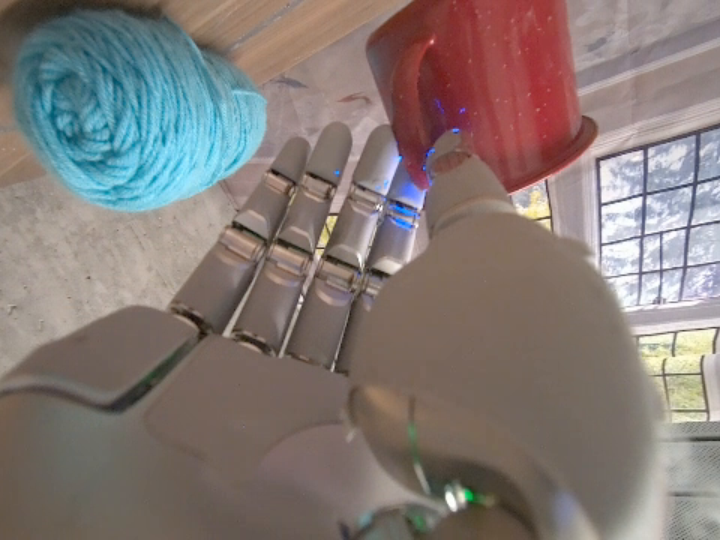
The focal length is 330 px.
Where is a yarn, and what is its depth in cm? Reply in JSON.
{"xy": [131, 111], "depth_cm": 17.1}
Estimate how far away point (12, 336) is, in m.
0.42
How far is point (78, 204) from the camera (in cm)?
52.8
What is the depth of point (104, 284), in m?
0.54
